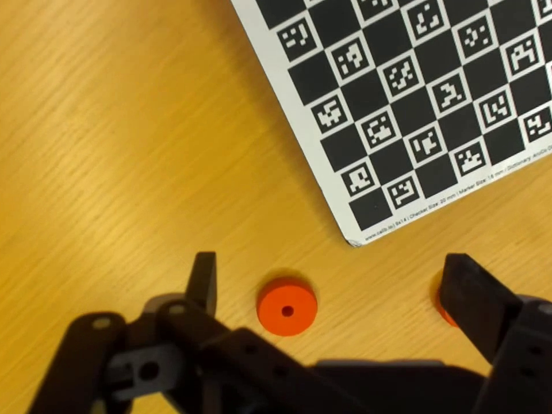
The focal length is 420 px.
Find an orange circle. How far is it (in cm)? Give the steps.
Location: (287, 325)
Edges: (286, 274), (286, 336)
Apparent size = 336 - 274 = 62 px
Physical size ≈ 3.8 cm
Depth = focal length * physical size / apparent size = 420 * 3.8 / 62 = 25.7 cm
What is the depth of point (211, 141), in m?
0.229
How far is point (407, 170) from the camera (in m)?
0.230
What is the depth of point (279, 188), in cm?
23.9
